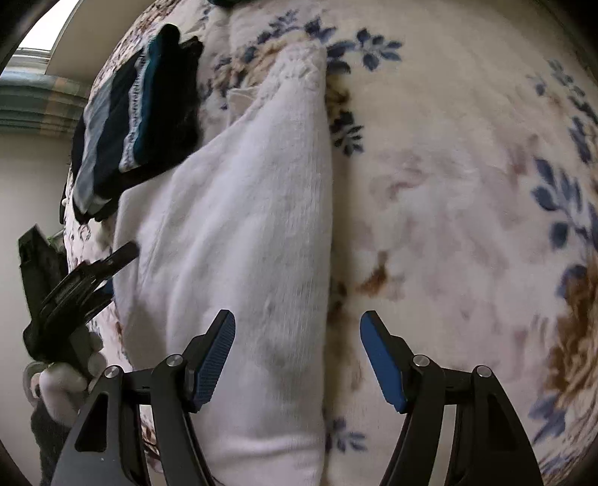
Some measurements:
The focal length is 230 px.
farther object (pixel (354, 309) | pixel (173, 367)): pixel (354, 309)
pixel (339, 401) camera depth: 5.9 inches
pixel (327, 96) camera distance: 6.6 inches
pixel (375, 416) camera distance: 5.4 inches
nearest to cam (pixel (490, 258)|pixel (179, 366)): pixel (179, 366)
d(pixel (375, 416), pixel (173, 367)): 6.2 inches
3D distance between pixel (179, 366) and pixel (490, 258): 7.0 inches
